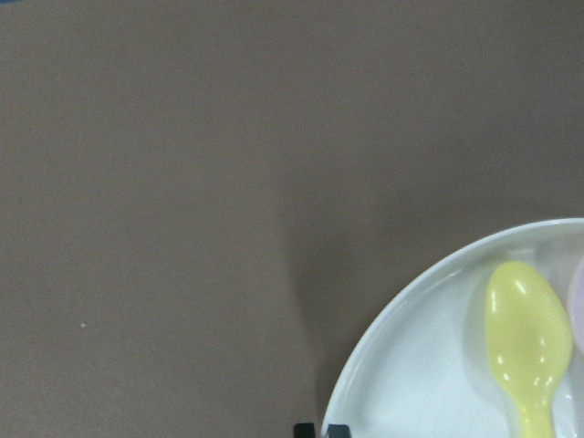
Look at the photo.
depth of point (174, 370)
1) 6.6 inches
2) 3.9 inches
1)
If I'm looking through this camera, how far away is point (45, 401)?
1) 2.0 inches
2) 11.6 inches
3) 3.6 inches
4) 6.5 inches
4)
I need to know: is point (50, 70) over 4 inches from the camera?
1) No
2) Yes
2)
